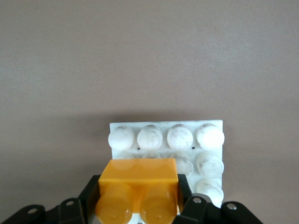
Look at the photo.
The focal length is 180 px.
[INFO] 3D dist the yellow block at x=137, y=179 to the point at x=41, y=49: 0.189 m
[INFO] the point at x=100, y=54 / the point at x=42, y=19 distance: 0.078 m
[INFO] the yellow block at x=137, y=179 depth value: 0.136 m
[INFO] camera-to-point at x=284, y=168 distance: 0.204 m
